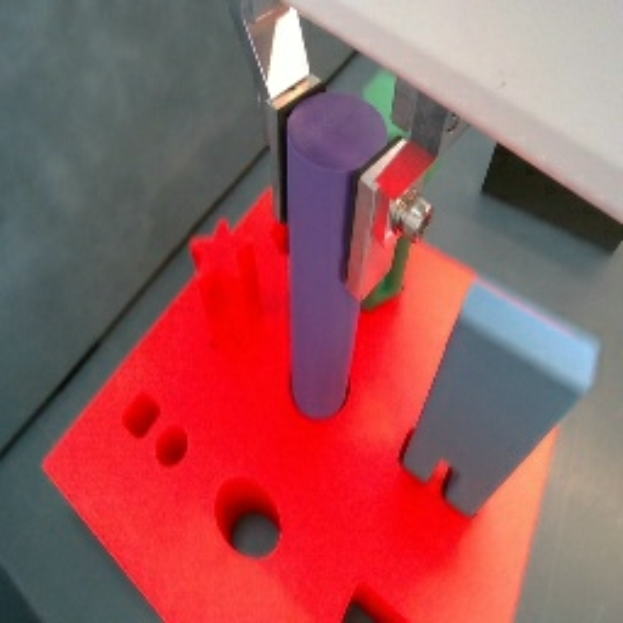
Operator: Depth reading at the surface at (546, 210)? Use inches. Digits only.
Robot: 13.6
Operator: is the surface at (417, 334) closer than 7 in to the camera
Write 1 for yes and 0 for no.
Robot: 0
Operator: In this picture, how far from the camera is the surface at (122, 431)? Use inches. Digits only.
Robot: 8.4
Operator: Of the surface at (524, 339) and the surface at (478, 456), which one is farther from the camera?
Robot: surface at (478, 456)
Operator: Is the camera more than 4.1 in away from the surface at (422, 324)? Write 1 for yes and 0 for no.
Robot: 1
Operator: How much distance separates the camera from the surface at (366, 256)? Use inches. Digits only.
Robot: 5.0
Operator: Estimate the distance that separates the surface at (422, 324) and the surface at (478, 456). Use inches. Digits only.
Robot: 3.8
